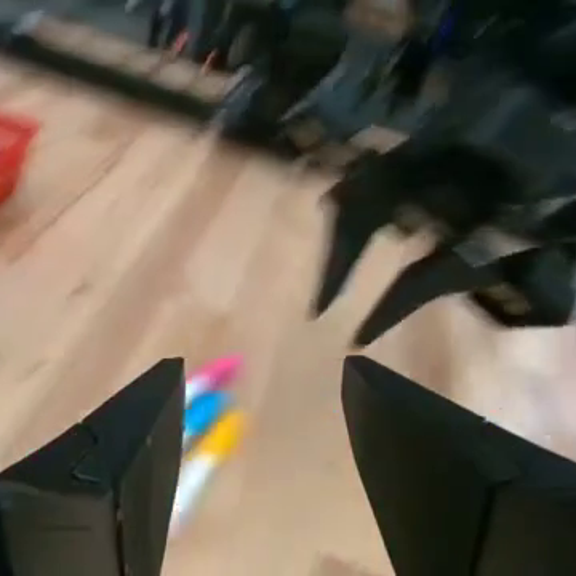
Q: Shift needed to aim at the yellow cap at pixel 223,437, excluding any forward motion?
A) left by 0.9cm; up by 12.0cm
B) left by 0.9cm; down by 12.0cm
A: B
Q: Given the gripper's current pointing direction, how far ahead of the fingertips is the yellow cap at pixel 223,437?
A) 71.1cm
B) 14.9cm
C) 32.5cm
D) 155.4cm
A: B
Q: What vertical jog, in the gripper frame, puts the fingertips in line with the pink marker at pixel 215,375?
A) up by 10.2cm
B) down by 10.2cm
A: B
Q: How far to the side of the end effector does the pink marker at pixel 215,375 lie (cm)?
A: Left by 1.4cm
